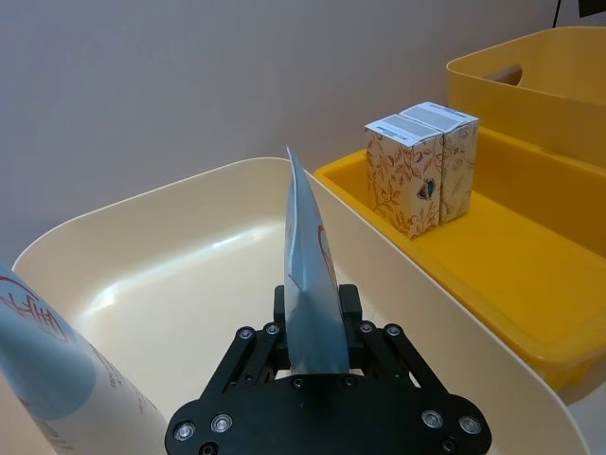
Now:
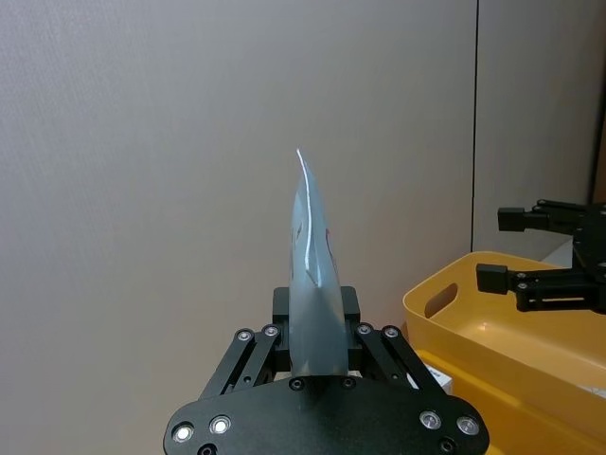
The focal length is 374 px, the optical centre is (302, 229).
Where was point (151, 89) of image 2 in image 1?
out of view
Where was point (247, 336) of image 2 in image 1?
on the gripper
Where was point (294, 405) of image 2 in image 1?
on the gripper
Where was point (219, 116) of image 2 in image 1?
out of view
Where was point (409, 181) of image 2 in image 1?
out of view
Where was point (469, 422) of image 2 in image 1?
on the gripper
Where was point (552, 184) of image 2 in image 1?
out of view
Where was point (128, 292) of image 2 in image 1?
out of view
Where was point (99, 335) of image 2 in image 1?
[101, 17]
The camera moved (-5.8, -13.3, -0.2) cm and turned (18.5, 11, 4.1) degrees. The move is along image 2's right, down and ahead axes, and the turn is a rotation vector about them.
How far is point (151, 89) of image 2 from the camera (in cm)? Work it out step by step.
Match in image 1: out of view, so can't triangulate
Depth by eye: about 26.0 cm
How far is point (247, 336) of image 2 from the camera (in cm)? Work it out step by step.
Match in image 1: it moves with the camera, so can't triangulate
Depth by eye: about 15.1 cm
